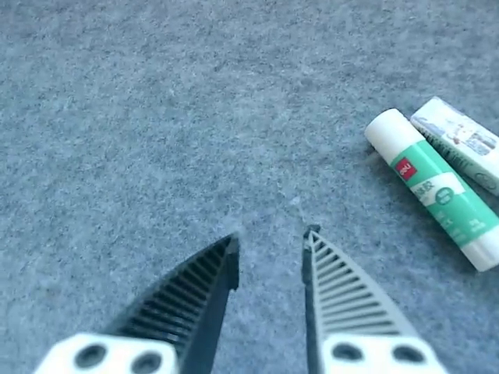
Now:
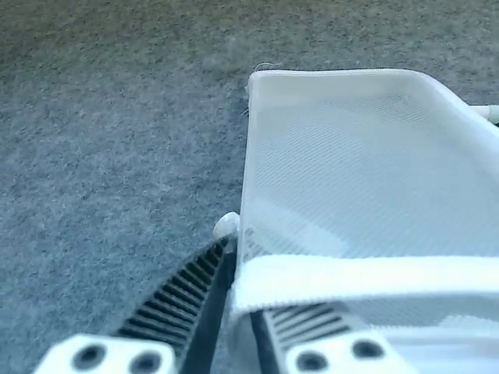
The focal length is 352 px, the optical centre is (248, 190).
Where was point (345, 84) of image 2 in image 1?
out of view
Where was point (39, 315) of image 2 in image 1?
[157, 180]
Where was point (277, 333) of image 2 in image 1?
on the gripper
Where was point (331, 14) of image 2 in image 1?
out of view
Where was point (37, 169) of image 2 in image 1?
[158, 30]
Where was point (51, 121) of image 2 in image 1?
out of view
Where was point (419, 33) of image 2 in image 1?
out of view
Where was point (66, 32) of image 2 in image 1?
out of view
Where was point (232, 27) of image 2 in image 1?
out of view
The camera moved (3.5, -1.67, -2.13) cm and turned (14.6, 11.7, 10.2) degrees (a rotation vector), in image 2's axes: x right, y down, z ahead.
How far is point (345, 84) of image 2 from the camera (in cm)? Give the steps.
Match in image 1: out of view, so can't triangulate
Depth ≈ 26.2 cm
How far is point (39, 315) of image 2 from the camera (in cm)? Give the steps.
Match in image 1: (157, 180)
Lens distortion: small
Without the rotation = (157, 180) rotated by (-14.6, -11.7, -10.2) degrees = (78, 299)
Disparity in x = 78 − 39 = 39 px
Pixels from centre = 78 − 248 = -170 px
Depth = (focal length × move right − pixels from centre × move ahead) ÷ disparity = (352 × 3.5 − (-170) × (-2.13)) ÷ 39 = (1232 − 362.1) ÷ 39 = 869.9 ÷ 39 = 22.3 cm
